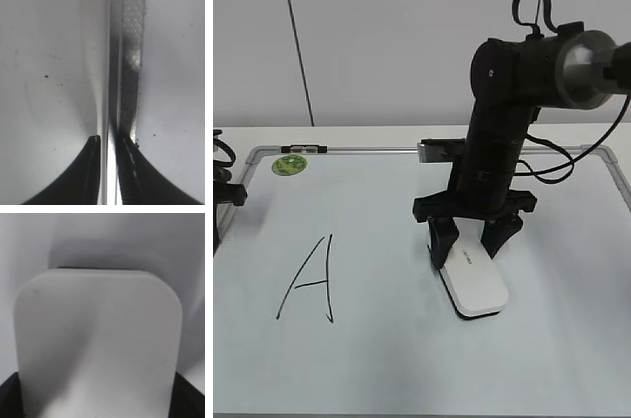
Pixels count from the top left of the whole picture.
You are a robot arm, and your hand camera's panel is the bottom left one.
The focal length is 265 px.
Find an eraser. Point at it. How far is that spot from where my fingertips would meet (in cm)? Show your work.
Where the fingertips would meet: pixel (94, 389), depth ≈ 12.1 cm
Eraser: pixel (96, 354), depth ≈ 10.1 cm
Forward = object depth − fingertip depth = 10.1 − 12.1 = -2.0 cm
Right of the fingertips ≈ 0.1 cm
Down from the fingertips ≈ -1.7 cm
Straight-line distance = √(forward² + right² + down²) = √((-2.0)² + 0.1² + (-1.7)²) = 2.6 cm
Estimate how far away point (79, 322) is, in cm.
9.7
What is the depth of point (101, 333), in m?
0.099
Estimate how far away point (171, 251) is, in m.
0.126
